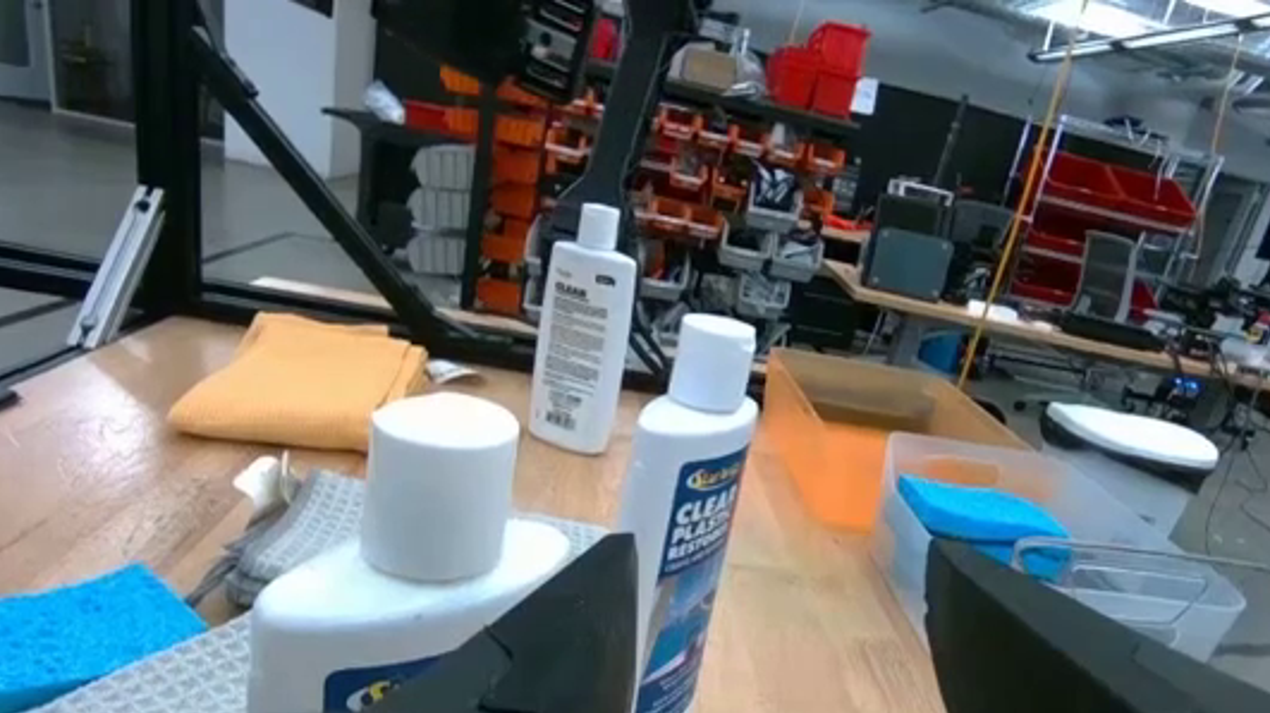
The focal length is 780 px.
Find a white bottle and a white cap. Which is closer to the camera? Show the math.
White bottle: at (594, 273), depth ≈ 54.2 cm
White cap: at (716, 343), depth ≈ 25.6 cm
Compare the depths: 25.6 < 54.2
Answer: white cap
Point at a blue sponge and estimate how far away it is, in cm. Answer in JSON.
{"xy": [29, 644], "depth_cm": 27.7}
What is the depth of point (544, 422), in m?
0.58
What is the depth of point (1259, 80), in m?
4.47
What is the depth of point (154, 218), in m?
0.63
